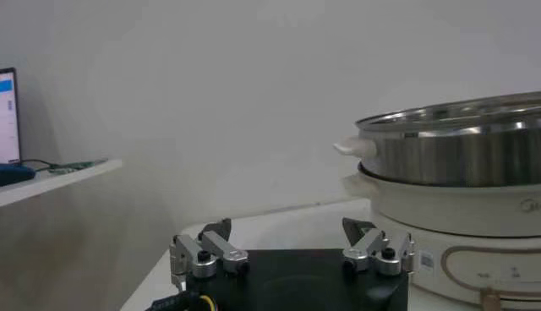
Could you work out the distance between point [63, 191] and point [128, 236]?
Options: 39.8 centimeters | 20.6 centimeters
Answer: 20.6 centimeters
Let me know the depth of point [29, 190].
Options: 41.1 centimeters | 24.7 centimeters
Answer: 41.1 centimeters
What's the length of the vector from point [29, 190] to point [358, 201]?
Options: 102.7 centimeters | 66.0 centimeters | 159.9 centimeters
Answer: 66.0 centimeters
Quick one: depth of point [393, 145]?
Options: 18.0 centimeters | 33.8 centimeters
Answer: 33.8 centimeters
From the camera's point of view, which is nearer: point [63, 191] or point [145, 298]?
Options: point [63, 191] | point [145, 298]
Answer: point [145, 298]
